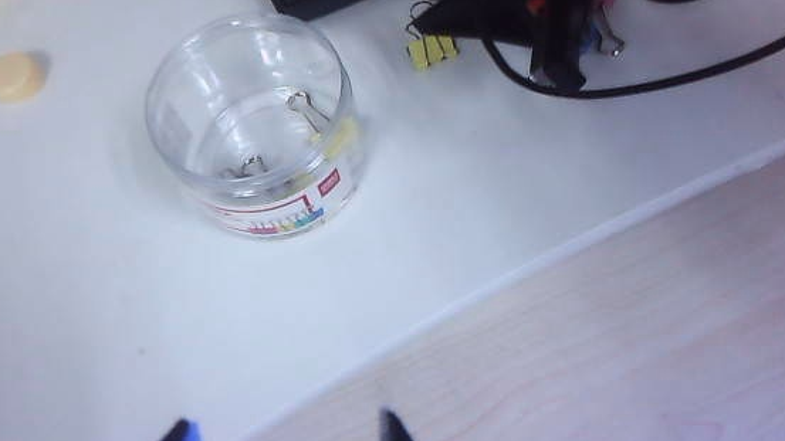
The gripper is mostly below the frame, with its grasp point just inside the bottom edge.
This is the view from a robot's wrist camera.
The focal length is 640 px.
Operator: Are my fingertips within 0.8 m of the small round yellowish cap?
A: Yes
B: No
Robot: A
